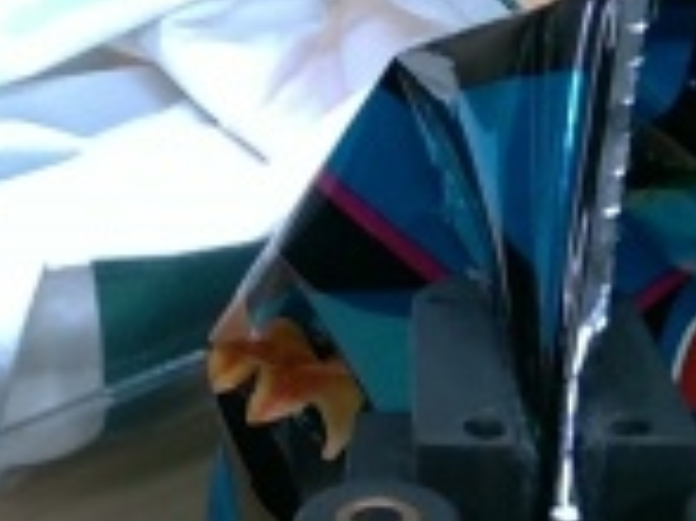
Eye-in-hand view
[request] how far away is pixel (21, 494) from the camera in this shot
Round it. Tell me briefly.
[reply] Depth: 0.28 m.
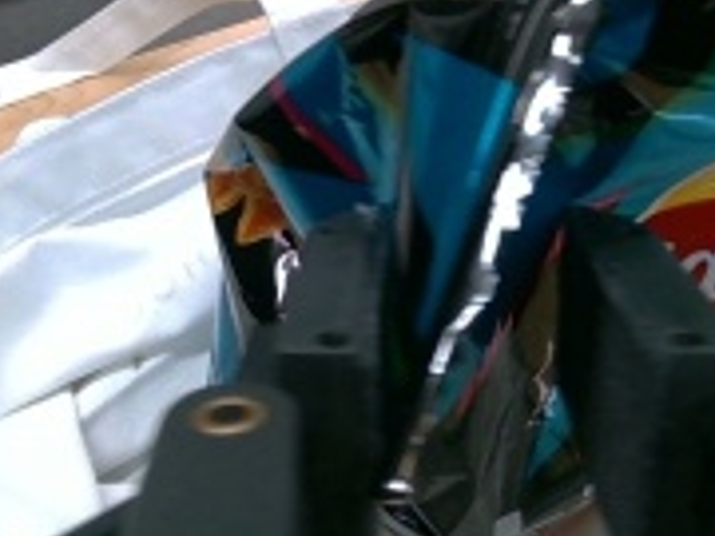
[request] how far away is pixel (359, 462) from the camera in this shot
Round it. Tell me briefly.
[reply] Depth: 0.08 m.
